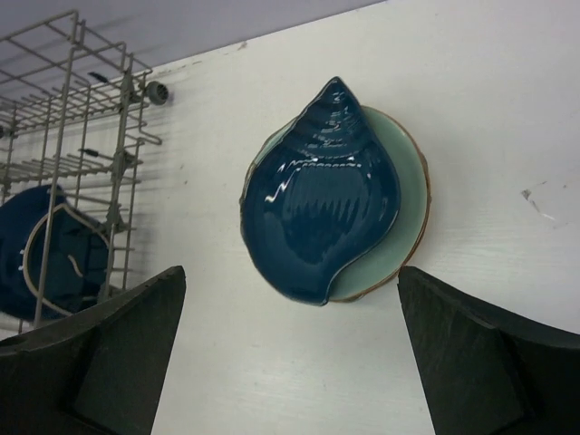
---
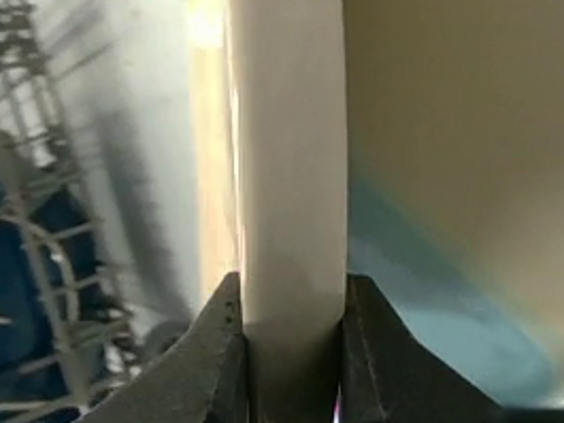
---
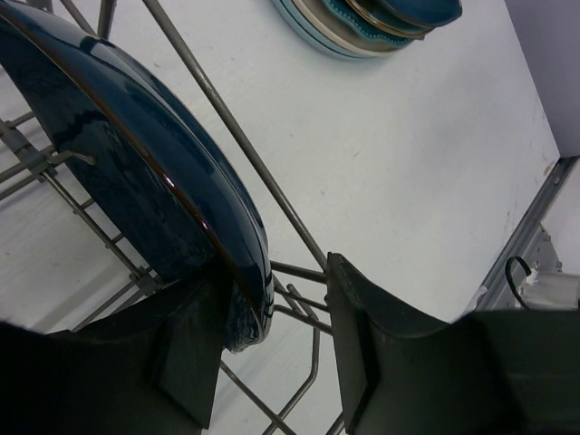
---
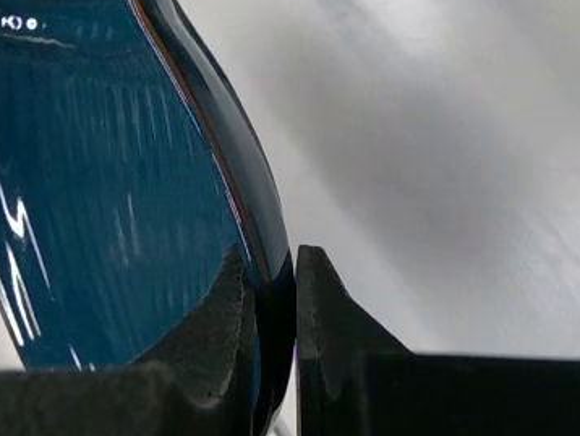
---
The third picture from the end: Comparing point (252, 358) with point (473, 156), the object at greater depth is point (473, 156).
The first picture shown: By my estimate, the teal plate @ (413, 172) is 0.320 m from the camera.
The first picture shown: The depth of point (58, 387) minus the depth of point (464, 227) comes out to -0.287 m.
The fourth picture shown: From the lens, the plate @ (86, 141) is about 0.175 m away.
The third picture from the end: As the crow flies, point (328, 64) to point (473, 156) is 0.100 m.
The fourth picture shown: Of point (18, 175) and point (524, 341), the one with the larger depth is point (524, 341).
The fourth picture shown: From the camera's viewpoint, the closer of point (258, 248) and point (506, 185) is point (258, 248).
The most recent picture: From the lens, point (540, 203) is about 0.290 m away.
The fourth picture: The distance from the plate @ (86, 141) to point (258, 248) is 0.078 m.
